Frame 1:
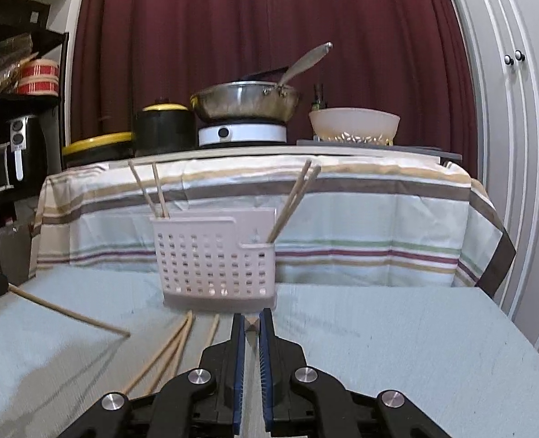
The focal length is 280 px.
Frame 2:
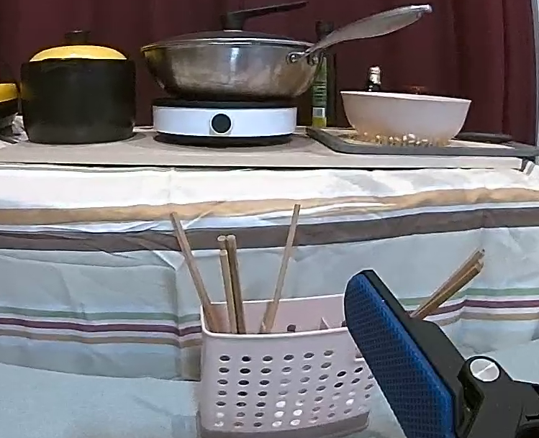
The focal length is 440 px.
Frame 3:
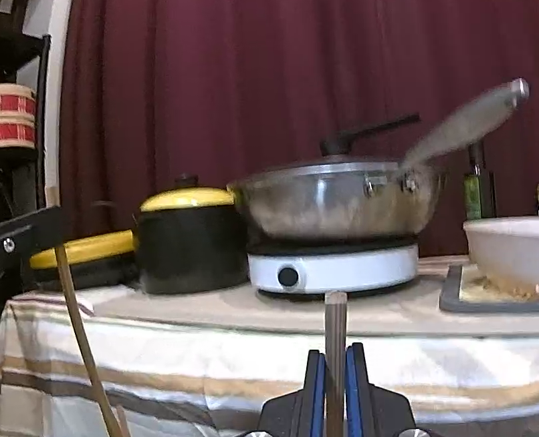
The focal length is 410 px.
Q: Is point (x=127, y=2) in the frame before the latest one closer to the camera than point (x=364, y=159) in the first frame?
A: no
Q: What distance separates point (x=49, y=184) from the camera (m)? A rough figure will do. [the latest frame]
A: 1.10 m
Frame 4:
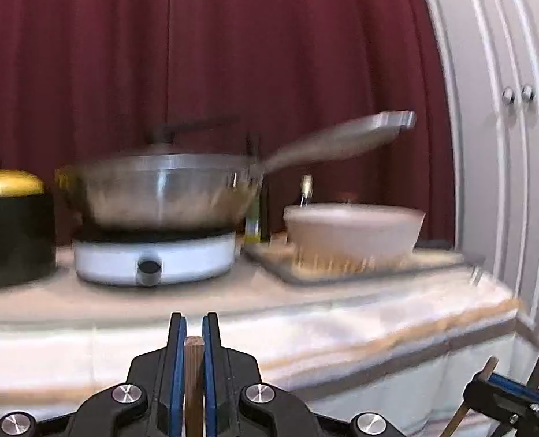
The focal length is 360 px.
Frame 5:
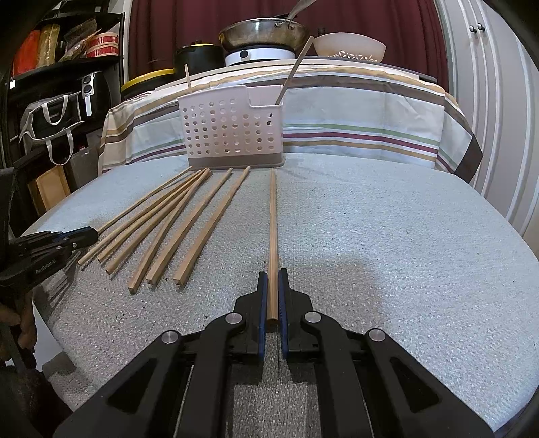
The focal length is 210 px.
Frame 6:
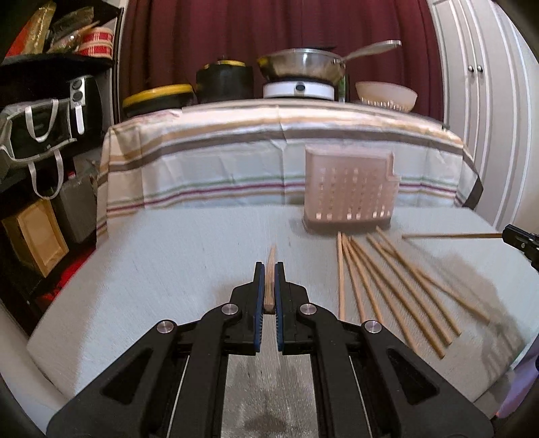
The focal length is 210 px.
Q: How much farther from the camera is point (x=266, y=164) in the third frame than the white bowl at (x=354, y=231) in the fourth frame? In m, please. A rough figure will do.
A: 0.54 m
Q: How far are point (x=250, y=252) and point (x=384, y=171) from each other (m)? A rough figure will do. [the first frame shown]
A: 0.33 m
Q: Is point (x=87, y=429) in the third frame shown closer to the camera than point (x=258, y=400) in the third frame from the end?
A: no
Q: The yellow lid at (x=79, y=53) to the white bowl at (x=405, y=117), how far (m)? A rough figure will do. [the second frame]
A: 0.54 m
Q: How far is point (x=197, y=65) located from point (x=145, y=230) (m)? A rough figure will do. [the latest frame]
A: 0.91 m
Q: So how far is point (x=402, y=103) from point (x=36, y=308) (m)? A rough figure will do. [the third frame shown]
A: 0.87 m
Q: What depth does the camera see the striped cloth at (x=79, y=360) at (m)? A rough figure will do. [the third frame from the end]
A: 0.31 m
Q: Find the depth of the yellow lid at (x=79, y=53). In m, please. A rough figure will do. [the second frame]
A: 0.65 m
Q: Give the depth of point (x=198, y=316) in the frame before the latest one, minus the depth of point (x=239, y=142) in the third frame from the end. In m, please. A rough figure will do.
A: -0.75 m
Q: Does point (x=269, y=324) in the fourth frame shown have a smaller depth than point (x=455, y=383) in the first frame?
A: no
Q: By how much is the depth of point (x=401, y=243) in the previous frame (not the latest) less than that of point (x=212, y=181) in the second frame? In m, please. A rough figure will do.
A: 0.45 m
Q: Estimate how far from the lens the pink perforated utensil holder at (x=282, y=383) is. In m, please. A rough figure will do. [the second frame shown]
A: 0.41 m
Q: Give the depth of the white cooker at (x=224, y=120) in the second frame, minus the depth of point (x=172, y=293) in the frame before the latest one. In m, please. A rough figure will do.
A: 0.53 m
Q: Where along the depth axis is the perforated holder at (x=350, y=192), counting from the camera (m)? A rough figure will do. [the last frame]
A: 0.34 m
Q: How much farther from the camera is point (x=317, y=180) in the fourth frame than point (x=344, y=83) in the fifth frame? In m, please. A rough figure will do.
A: 0.57 m
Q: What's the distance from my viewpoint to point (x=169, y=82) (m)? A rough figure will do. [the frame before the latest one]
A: 0.67 m
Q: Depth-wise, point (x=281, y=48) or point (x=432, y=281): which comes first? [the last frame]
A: point (x=432, y=281)
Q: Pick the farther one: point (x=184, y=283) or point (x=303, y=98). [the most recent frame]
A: point (x=303, y=98)
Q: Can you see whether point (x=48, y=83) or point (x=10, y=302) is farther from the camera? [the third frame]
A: point (x=48, y=83)
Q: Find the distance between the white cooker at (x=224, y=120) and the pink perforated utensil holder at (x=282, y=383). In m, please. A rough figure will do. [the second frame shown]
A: 0.40 m
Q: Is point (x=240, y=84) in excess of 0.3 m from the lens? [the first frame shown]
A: yes
